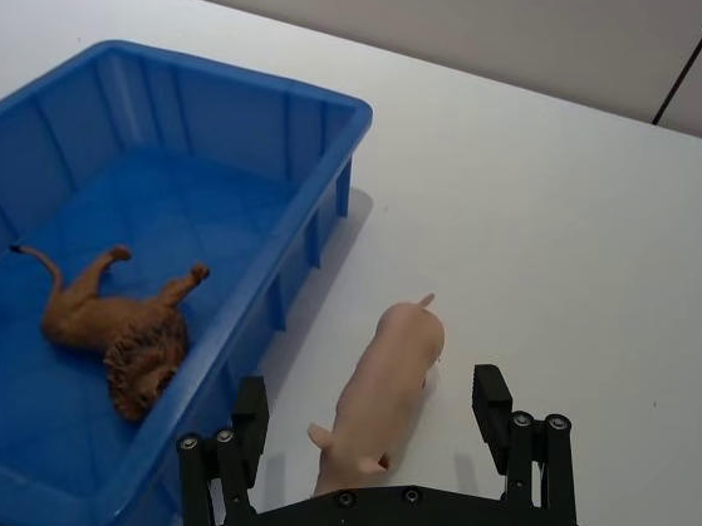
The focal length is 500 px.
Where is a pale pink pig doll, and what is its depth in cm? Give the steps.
Pixel: (383, 386)
Opposite edges: (349, 379), (413, 421)
Size in pixels = √((413 - 349)² + (421 - 379)²) = 77 px
True size ≈ 3.1 cm
Depth = focal length · true size / size in pixels = 500 · 3.1 / 77 = 20.1 cm
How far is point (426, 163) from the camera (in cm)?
36.2
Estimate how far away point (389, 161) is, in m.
0.360
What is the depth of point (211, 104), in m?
0.304
